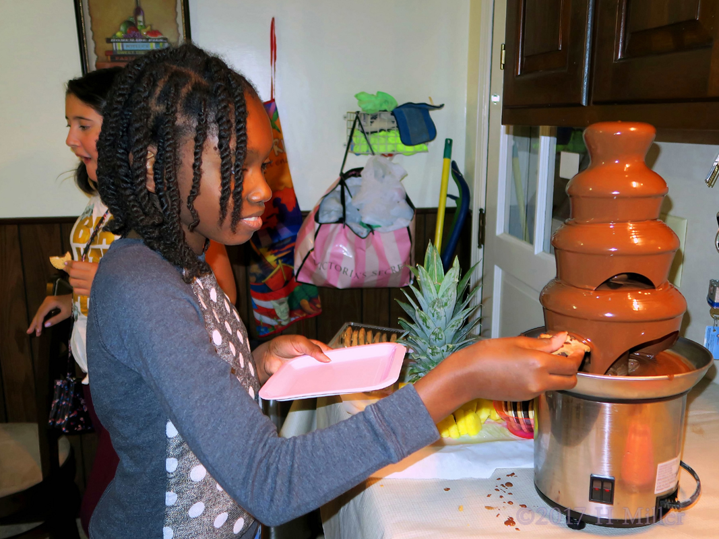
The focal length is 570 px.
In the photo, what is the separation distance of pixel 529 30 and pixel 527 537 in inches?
41.6

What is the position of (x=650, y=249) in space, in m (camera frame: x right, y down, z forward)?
(0.41, -0.03, 0.79)

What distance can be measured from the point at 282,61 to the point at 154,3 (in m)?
0.52

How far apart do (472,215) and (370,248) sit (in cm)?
51

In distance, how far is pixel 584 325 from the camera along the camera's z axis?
2.71ft

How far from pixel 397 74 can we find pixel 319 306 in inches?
41.2

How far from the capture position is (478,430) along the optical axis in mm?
1123

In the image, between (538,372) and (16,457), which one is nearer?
(538,372)

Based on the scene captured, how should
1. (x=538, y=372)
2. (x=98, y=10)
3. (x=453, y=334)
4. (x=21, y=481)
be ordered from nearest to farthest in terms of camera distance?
1. (x=538, y=372)
2. (x=453, y=334)
3. (x=21, y=481)
4. (x=98, y=10)

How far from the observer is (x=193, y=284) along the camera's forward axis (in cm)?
87

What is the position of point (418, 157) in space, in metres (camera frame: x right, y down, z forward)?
(0.26, -0.49, 2.47)

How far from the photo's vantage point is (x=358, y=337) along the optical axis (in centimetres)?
151

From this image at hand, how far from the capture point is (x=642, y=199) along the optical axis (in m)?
0.80

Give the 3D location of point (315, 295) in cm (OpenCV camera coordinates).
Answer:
(-19, 11, 246)

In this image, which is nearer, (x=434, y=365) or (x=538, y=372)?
(x=538, y=372)

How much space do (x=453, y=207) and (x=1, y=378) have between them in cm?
206

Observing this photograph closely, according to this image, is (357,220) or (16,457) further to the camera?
(357,220)

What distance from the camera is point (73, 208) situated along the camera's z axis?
2.33 meters

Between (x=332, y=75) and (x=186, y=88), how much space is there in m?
1.71

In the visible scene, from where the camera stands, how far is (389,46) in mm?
2368

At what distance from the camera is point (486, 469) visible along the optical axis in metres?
0.97

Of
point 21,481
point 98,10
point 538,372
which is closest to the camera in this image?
point 538,372

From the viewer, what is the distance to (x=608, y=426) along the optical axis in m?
0.78
